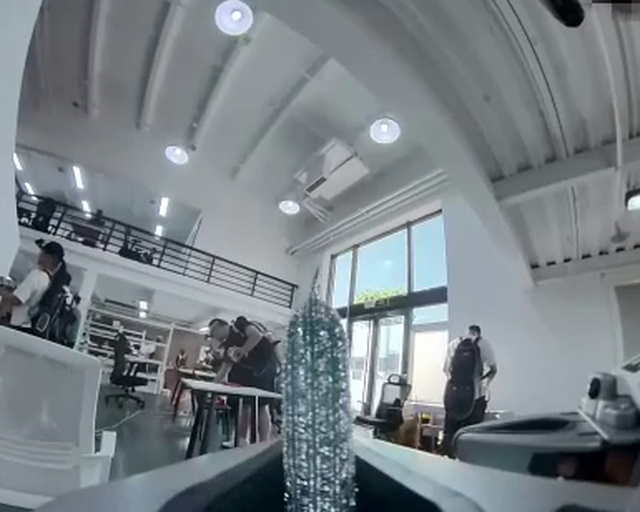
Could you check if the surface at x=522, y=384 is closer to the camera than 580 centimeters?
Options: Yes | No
Yes
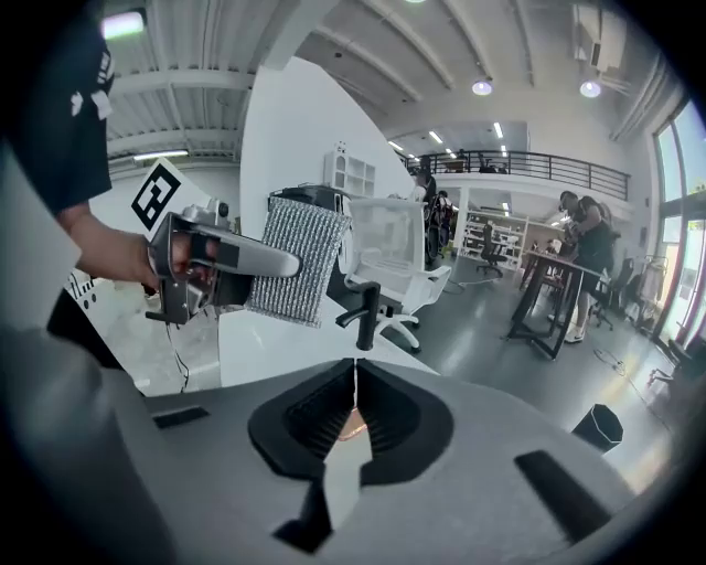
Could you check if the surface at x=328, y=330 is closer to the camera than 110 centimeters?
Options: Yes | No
Yes
